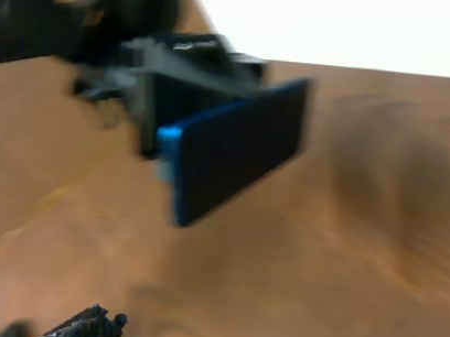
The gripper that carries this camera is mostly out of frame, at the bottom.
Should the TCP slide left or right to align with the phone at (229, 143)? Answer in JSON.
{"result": "left"}
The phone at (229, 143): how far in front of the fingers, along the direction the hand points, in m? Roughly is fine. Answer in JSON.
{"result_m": 0.17}
